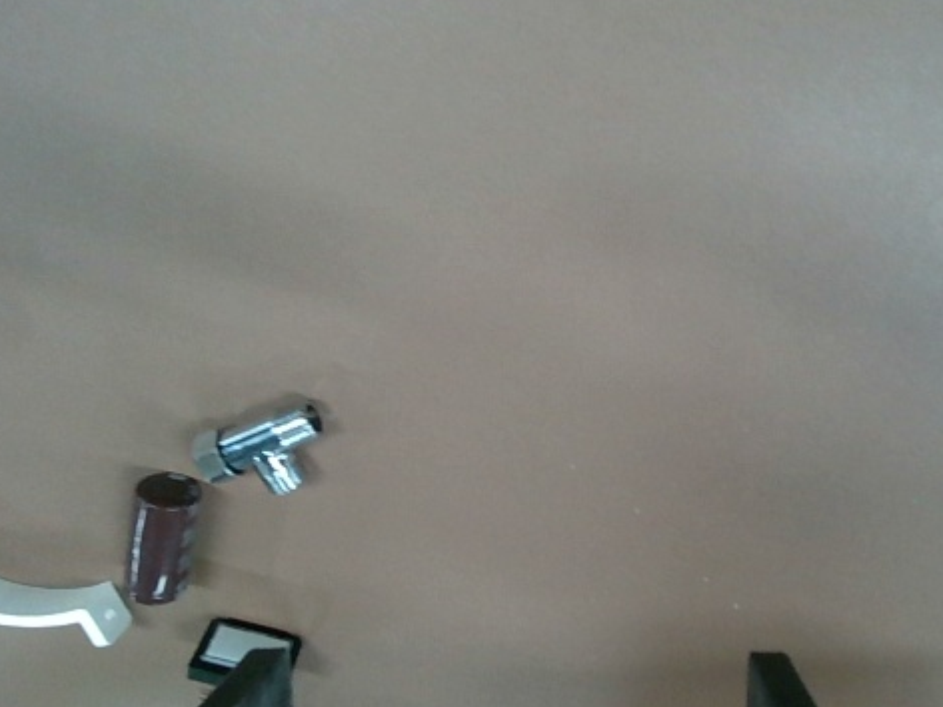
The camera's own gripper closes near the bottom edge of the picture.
> remaining gripper advance to the silver fitting?
Approx. 7.8 inches
> Relative to the gripper's current aim, how far over and up or down is the silver fitting?
Left 5.2 inches / up 1.0 inches
